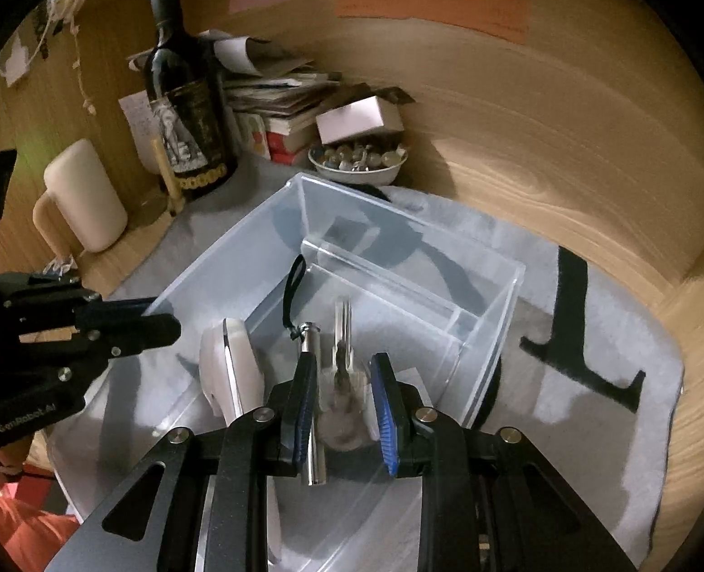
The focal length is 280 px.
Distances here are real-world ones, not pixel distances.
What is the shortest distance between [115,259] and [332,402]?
1.066 feet

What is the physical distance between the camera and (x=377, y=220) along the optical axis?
0.570ft

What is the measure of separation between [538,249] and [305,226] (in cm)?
23.1

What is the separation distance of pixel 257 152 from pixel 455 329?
272mm

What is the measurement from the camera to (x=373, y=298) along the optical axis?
0.212 meters

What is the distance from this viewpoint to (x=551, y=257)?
235 mm

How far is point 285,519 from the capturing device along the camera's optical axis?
117 mm

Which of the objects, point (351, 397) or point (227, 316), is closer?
point (351, 397)

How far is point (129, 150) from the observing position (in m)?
0.278

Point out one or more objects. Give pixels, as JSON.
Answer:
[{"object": "key", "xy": [342, 329]}, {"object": "clear divider", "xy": [393, 274]}]

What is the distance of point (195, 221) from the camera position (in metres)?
0.260

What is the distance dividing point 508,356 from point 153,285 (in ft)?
1.035

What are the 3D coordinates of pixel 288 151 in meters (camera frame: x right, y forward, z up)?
(-0.066, 0.270, 0.144)

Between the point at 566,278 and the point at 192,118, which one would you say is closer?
the point at 192,118

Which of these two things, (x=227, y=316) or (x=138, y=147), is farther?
(x=138, y=147)

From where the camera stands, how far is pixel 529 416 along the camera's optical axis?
0.153 meters

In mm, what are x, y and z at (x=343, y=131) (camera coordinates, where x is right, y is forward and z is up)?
(-7, 251, 155)

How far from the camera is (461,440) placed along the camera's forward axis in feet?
0.214
